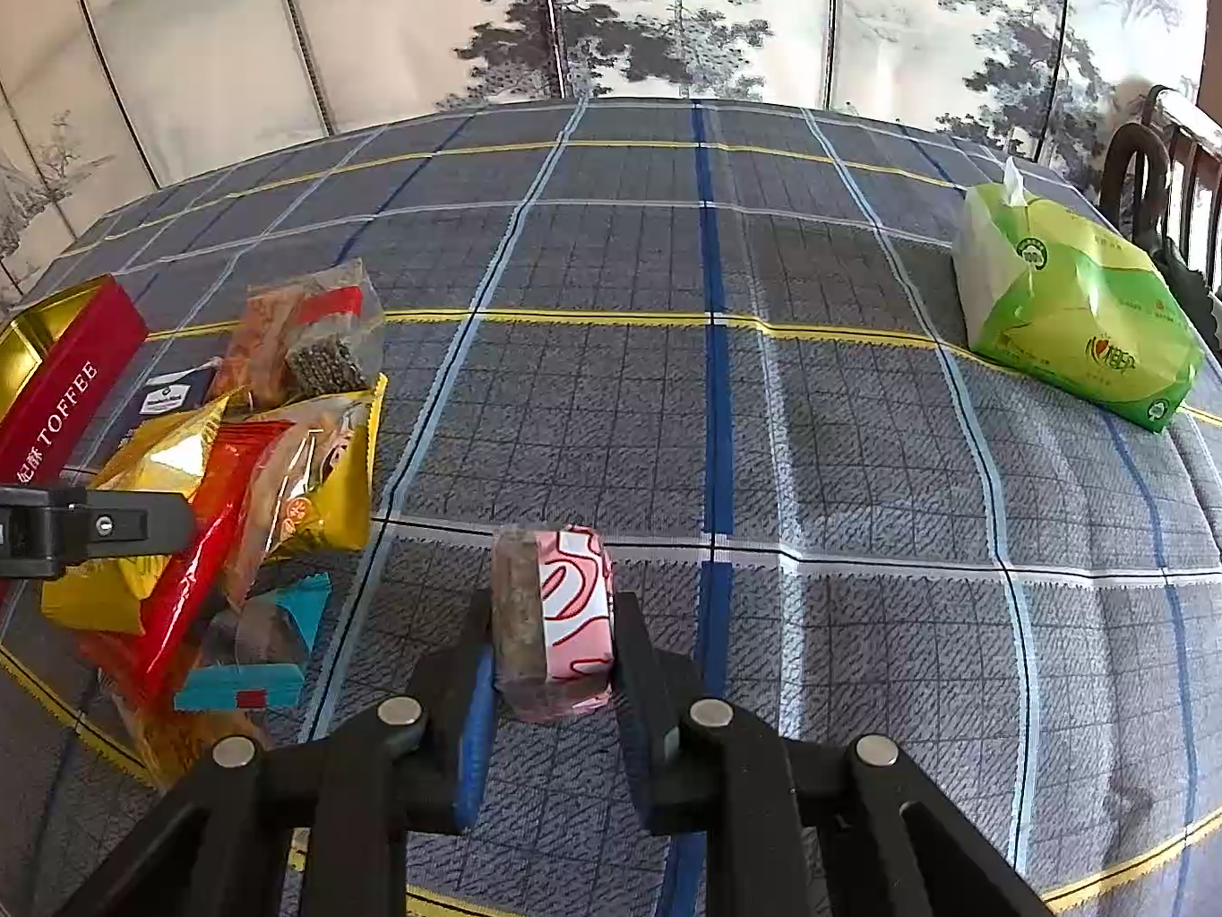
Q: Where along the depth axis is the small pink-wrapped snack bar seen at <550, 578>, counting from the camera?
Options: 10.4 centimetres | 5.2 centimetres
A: 10.4 centimetres
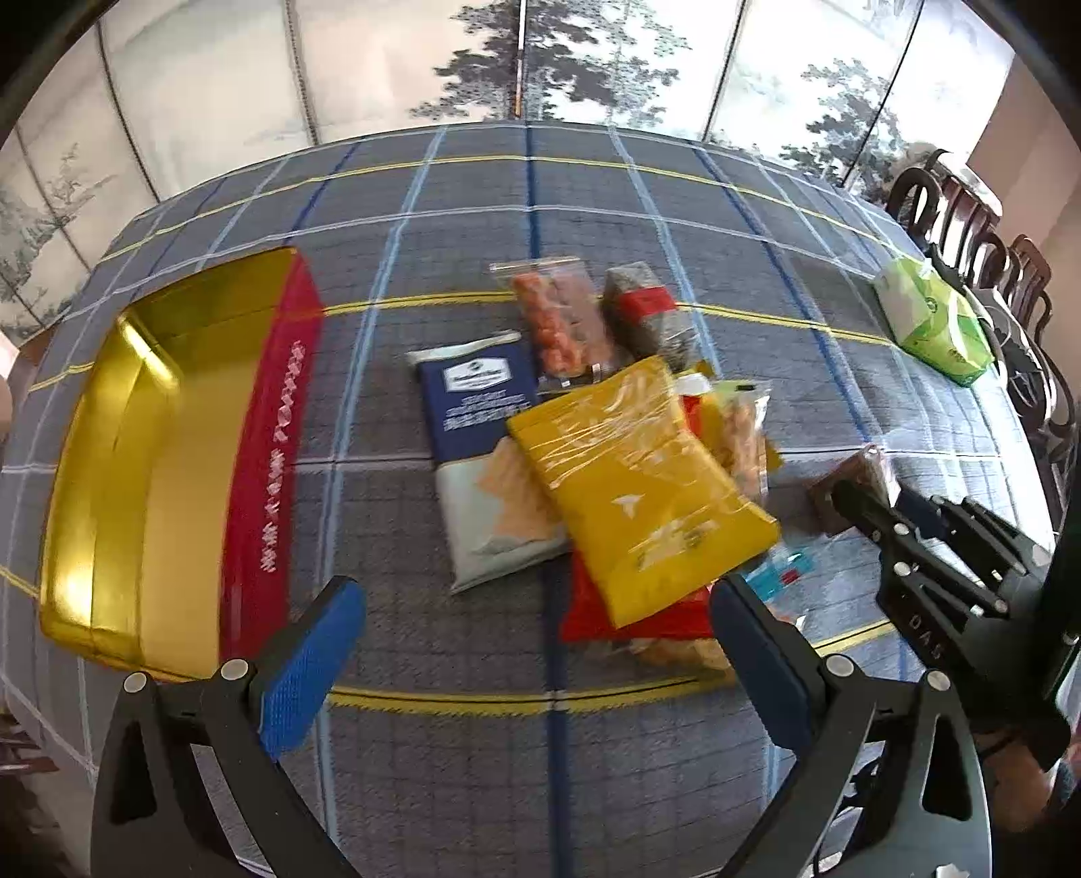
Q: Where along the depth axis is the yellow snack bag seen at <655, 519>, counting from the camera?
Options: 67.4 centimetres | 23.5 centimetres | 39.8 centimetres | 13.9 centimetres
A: 13.9 centimetres
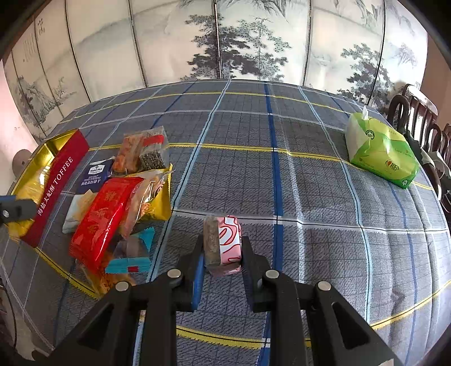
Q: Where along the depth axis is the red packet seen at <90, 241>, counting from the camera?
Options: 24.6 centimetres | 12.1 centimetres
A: 12.1 centimetres
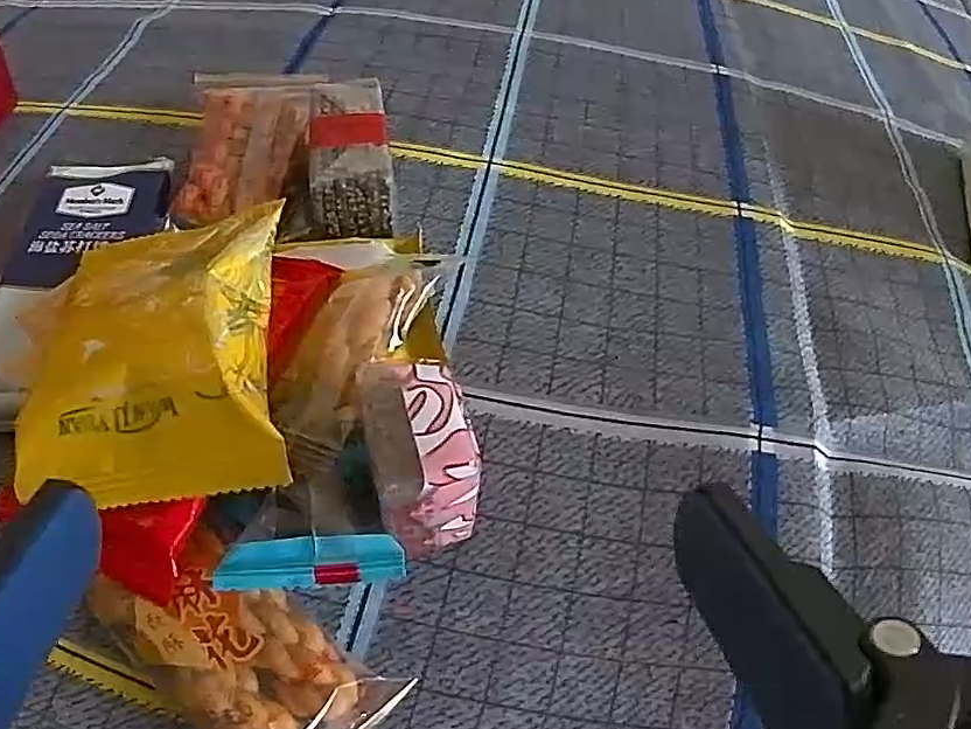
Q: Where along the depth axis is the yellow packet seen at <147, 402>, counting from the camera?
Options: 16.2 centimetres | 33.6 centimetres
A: 16.2 centimetres
